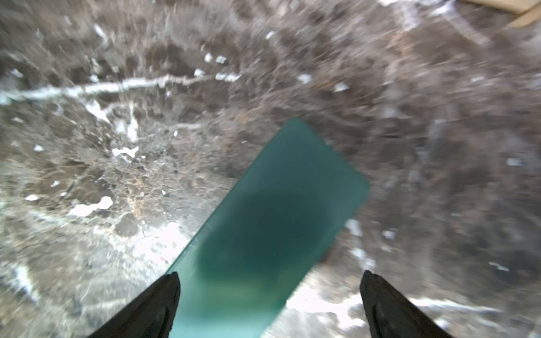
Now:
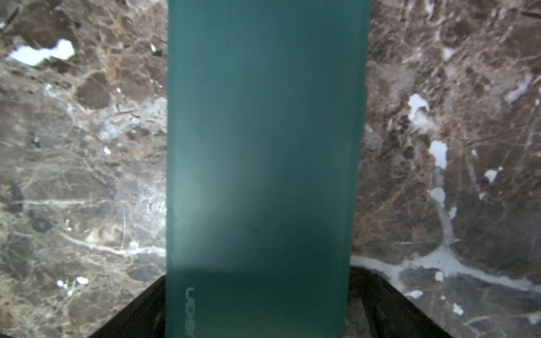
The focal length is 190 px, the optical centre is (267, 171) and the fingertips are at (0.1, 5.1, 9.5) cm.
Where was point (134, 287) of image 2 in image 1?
out of view
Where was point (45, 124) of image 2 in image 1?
[95, 252]
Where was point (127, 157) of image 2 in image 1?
[152, 264]
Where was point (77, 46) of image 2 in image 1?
[114, 199]
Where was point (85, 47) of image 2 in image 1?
[119, 199]
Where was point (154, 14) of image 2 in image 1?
[162, 172]
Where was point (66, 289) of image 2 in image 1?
out of view
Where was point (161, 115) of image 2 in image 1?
[172, 233]
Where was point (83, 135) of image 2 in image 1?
[121, 255]
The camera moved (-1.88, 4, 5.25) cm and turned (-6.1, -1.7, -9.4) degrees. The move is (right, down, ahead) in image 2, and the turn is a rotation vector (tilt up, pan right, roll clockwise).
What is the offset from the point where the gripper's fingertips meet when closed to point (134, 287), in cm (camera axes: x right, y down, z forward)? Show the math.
Match in image 1: out of view, so can't triangulate
Depth ≈ 9.7 cm
Right of the camera ≈ -6.9 cm
Down from the camera ≈ 5.6 cm
Offset = (right, down, depth) - fingertips = (-6.9, 5.6, 9.7) - (0.1, 5.1, 9.5) = (-7.0, 0.5, 0.2) cm
Between the fingers? no
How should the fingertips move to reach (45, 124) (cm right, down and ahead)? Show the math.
Match in image 1: (95, 252)
Lens distortion: small, but non-square pixels can throw off triangulation
Depth ≈ 9.1 cm
Right of the camera ≈ -10.7 cm
Down from the camera ≈ -2.1 cm
Offset = (right, down, depth) - fingertips = (-10.7, -2.1, 9.1) - (0.1, 5.1, 9.5) = (-10.8, -7.2, -0.4) cm
Between the fingers? no
